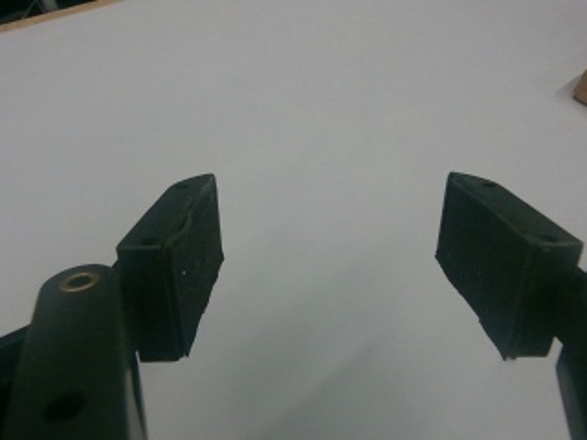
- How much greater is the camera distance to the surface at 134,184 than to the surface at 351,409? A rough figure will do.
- About 7cm
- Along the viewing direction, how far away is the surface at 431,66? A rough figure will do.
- About 30cm
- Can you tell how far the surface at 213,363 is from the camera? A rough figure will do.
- About 15cm
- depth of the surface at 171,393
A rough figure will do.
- About 15cm
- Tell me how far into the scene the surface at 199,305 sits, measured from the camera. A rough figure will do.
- About 9cm
